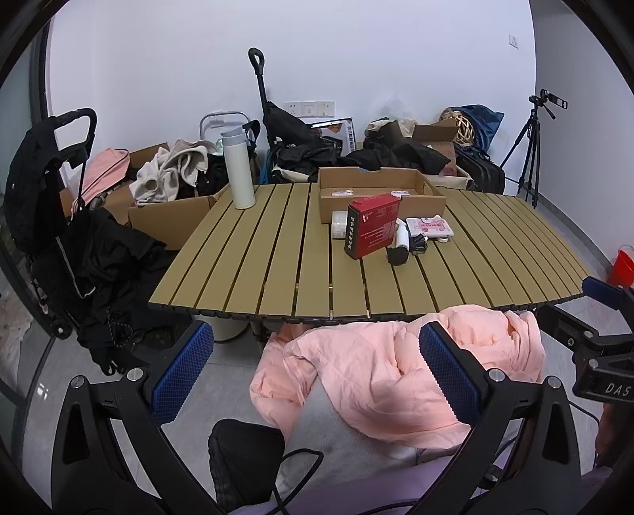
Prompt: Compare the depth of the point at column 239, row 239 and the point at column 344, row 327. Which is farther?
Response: The point at column 239, row 239.

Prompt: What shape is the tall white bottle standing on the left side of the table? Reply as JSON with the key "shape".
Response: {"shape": "cylindrical"}

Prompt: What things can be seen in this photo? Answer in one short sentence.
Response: There is a slatted table with a cardboard box, a red box and a white bottle, along with a puffy pink garment, a black tripod, a red bucket and piles of bags and clothes.

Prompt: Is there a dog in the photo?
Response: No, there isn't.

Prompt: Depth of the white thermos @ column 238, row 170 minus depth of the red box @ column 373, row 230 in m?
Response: 0.145 m.

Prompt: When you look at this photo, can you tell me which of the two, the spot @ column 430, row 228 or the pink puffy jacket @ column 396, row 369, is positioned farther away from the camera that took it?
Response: The spot @ column 430, row 228.

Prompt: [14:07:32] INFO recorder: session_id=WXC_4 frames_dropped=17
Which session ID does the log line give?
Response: The session ID in the log line is WXC_4.

